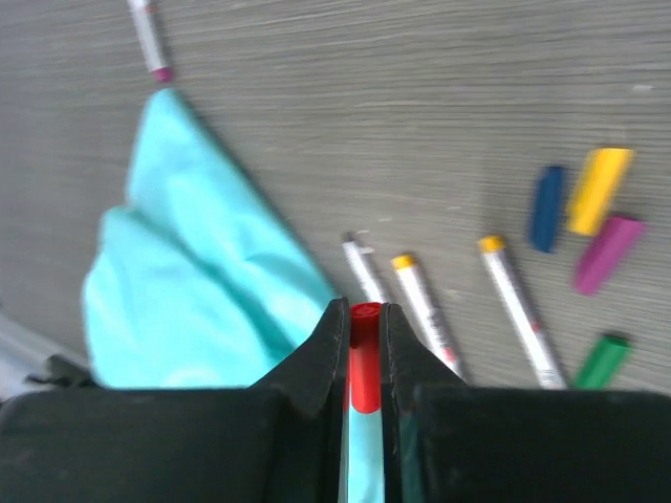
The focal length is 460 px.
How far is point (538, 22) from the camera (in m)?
0.211
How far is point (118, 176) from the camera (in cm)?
40.9
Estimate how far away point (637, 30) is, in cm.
19.2
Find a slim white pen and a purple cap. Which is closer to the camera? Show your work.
Slim white pen: at (355, 257), depth ≈ 28.6 cm
Purple cap: at (612, 243), depth ≈ 20.5 cm
Depths: 20.5 < 28.6
Closer to the camera: purple cap
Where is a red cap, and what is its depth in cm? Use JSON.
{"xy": [365, 311], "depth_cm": 12.8}
